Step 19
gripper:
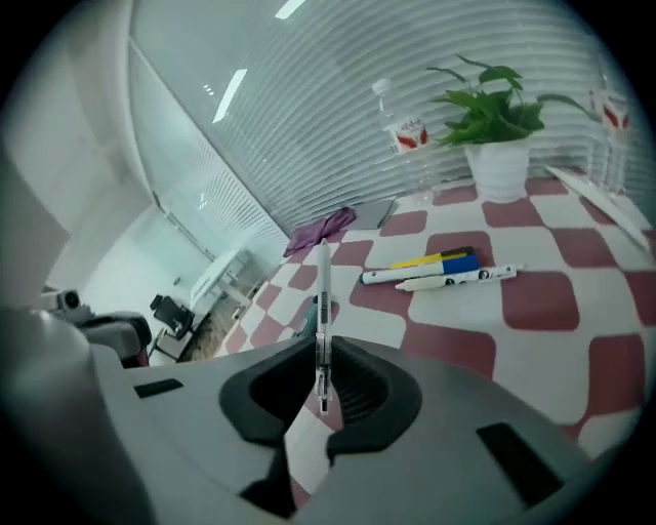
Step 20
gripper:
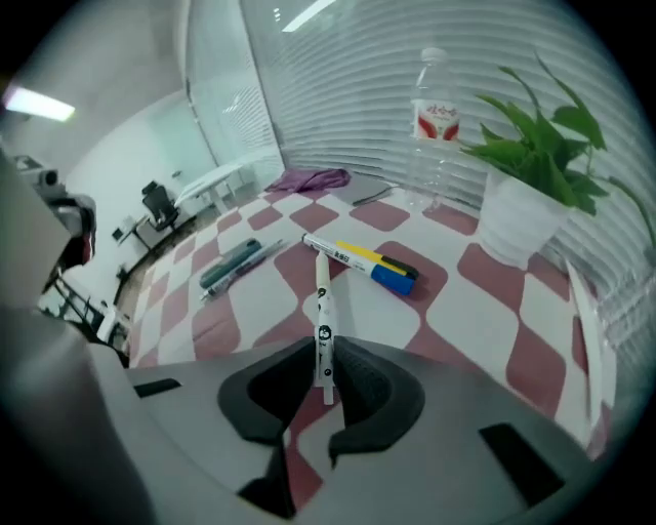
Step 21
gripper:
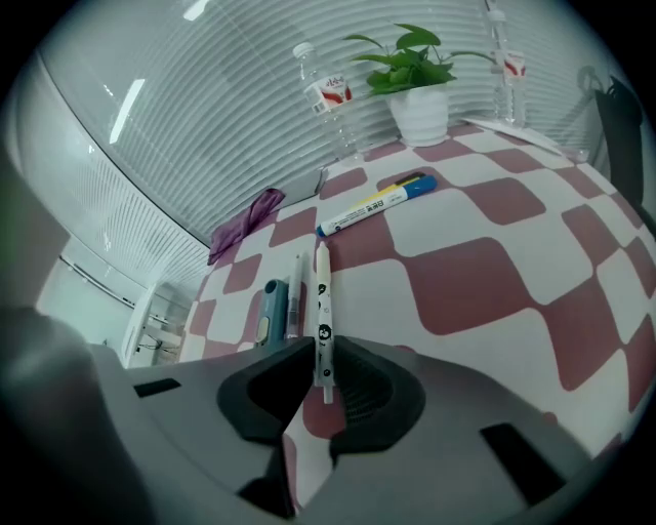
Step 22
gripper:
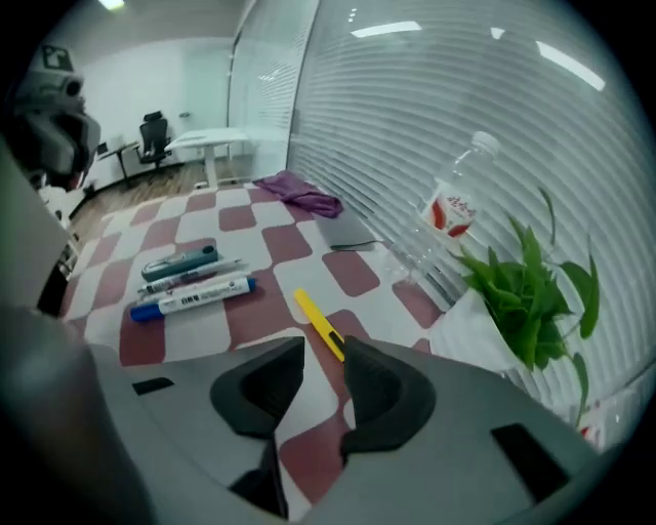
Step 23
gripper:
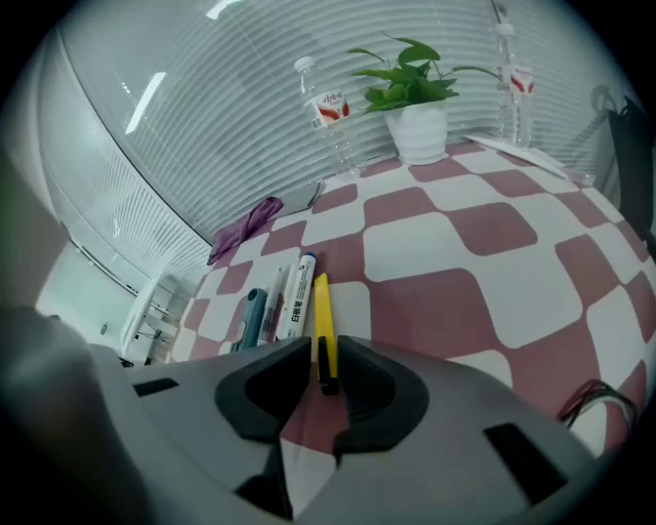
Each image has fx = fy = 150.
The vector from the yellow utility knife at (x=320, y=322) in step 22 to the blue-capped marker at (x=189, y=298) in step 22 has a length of 145 millimeters.
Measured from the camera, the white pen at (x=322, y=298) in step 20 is 129 millimeters away.
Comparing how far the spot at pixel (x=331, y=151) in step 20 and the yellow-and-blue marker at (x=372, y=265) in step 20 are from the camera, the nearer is the yellow-and-blue marker at (x=372, y=265) in step 20.
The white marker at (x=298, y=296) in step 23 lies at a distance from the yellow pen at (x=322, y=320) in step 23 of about 33 millimeters.
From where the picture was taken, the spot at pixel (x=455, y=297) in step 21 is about 88 millimeters away.
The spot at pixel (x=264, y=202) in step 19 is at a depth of 640 millimeters.
